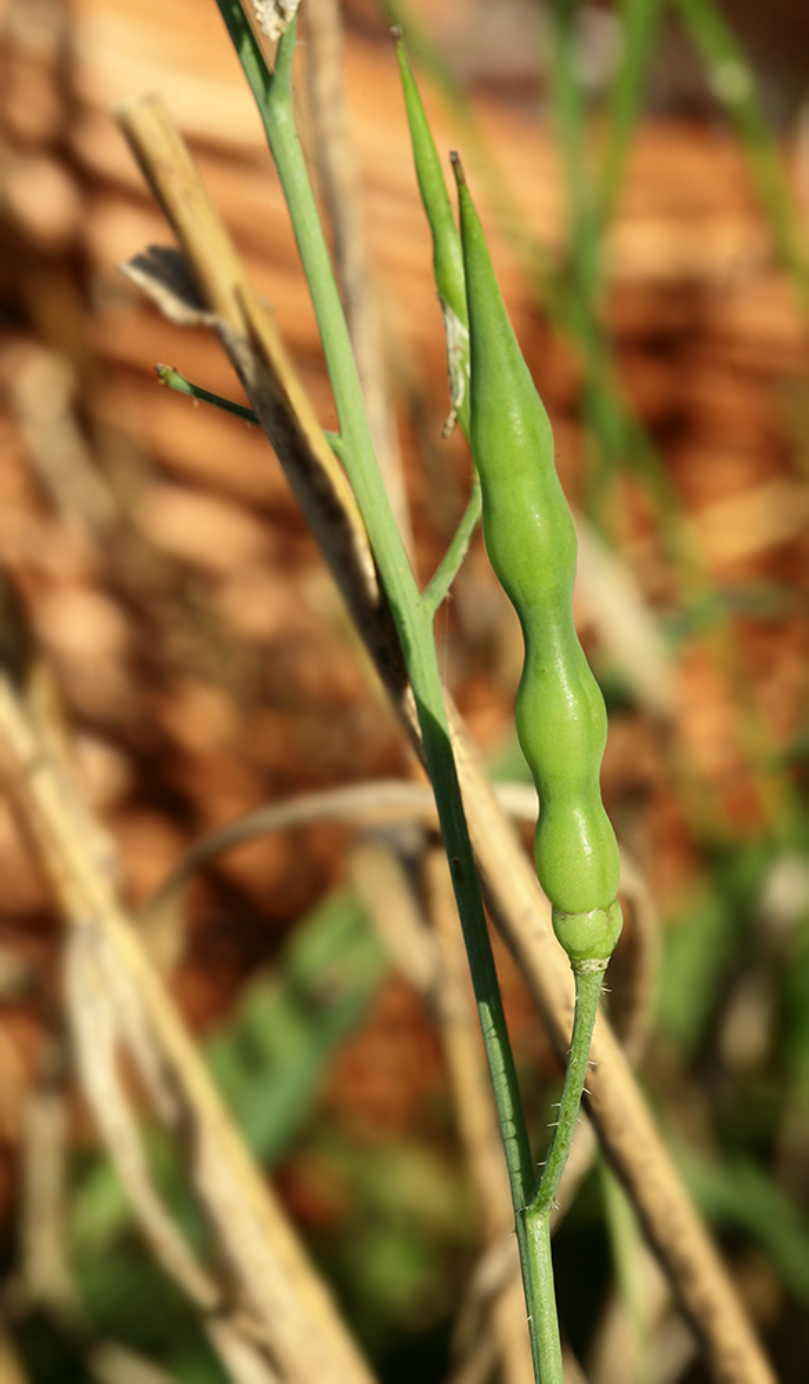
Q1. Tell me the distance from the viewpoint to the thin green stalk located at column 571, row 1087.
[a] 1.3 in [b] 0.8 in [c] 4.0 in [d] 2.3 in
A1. [c]

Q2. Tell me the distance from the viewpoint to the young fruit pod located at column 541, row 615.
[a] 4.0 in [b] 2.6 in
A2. [a]

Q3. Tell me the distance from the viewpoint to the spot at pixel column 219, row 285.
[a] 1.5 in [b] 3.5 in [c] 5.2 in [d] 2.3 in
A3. [c]

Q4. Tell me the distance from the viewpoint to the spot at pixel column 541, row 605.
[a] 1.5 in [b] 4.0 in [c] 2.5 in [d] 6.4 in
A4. [b]

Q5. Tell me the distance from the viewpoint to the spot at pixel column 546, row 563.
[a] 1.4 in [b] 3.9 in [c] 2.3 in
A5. [b]

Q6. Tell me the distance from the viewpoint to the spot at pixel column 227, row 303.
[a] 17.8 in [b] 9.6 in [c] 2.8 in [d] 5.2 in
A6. [d]

